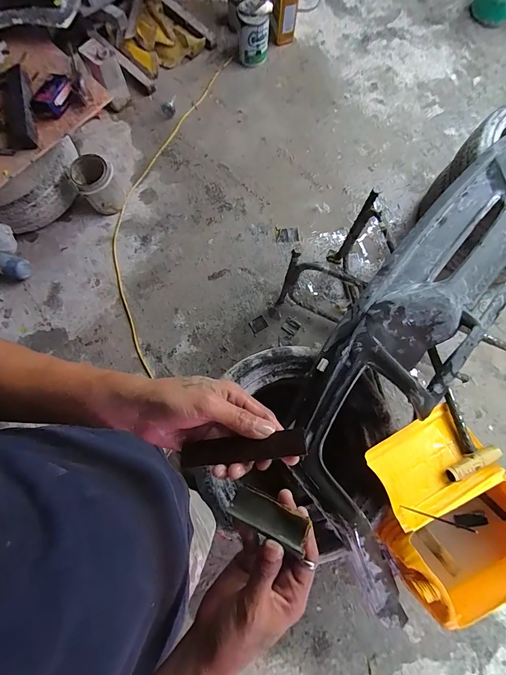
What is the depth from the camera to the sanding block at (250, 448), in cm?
29.9
